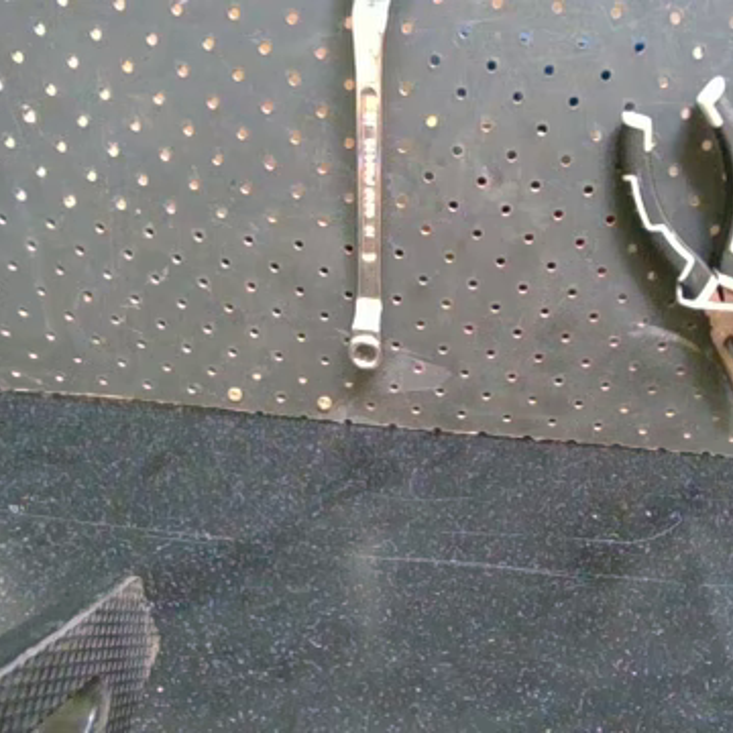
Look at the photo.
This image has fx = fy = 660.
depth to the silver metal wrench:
0.292 m
